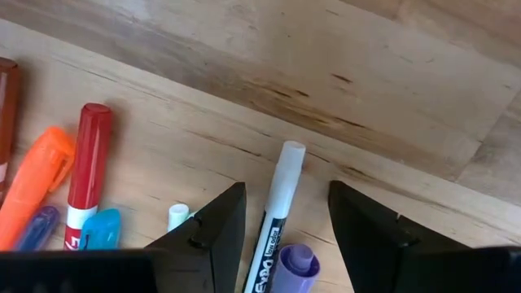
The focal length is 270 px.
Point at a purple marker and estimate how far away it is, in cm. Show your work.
Position in the image: (297, 269)
Opposite edges: (275, 268), (319, 268)
Span in pixels = 319 - 275 = 44 px
Actual span: about 1.8 cm
Depth = focal length * actual span / span in pixels = 270 * 1.8 / 44 = 11.0 cm
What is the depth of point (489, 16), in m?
0.077
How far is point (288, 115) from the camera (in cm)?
9.4
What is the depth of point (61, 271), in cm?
3.7
